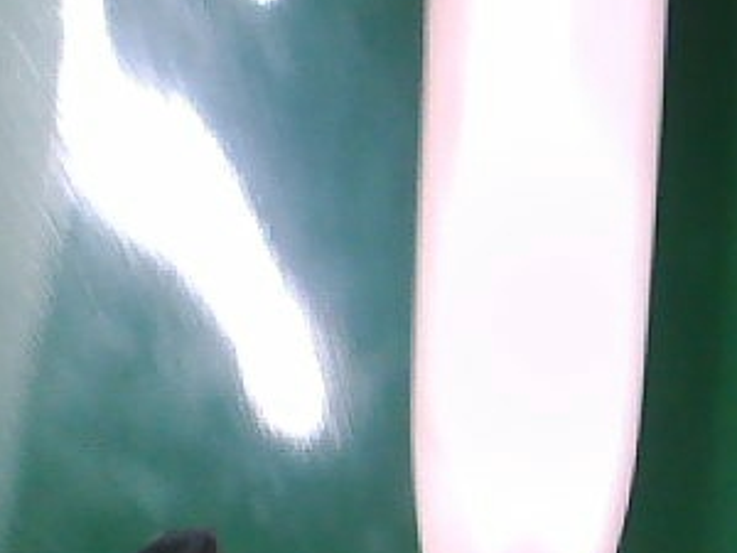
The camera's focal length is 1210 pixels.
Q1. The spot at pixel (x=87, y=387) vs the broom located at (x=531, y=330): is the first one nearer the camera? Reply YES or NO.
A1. NO

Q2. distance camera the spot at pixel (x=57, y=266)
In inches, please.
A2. 10.5 in

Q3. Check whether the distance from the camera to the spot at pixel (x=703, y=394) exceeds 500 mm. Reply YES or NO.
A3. NO

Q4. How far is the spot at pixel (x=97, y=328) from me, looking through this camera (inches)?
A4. 10.4 in

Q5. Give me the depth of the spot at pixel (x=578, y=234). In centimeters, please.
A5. 19.1 cm

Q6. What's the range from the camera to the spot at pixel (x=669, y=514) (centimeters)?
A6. 23.9 cm

